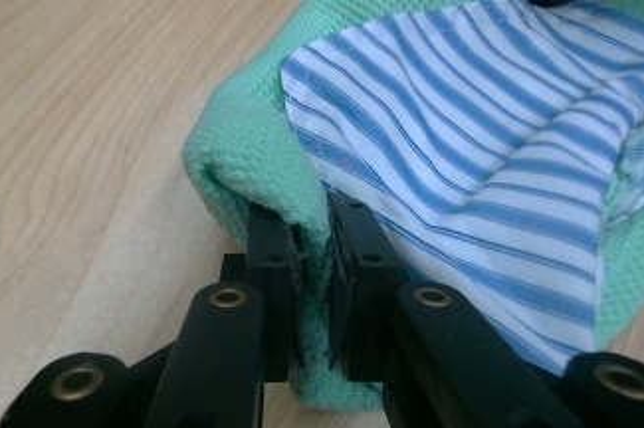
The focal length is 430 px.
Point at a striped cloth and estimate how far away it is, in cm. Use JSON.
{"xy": [474, 109], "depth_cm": 13.2}
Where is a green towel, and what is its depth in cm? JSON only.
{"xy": [248, 165], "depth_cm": 9.0}
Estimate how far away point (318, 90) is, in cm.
12.0
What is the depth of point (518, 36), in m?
0.14
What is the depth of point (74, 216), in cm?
12.7
